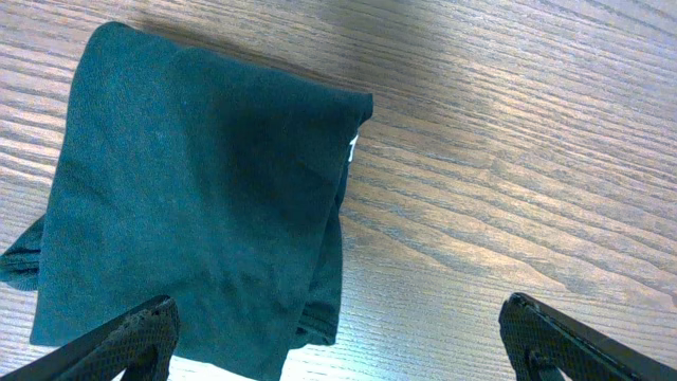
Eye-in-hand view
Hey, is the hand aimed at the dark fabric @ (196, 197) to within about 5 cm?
No
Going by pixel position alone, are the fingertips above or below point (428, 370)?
Above
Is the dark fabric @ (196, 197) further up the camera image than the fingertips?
Yes
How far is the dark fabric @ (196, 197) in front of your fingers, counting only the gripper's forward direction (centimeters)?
8.8
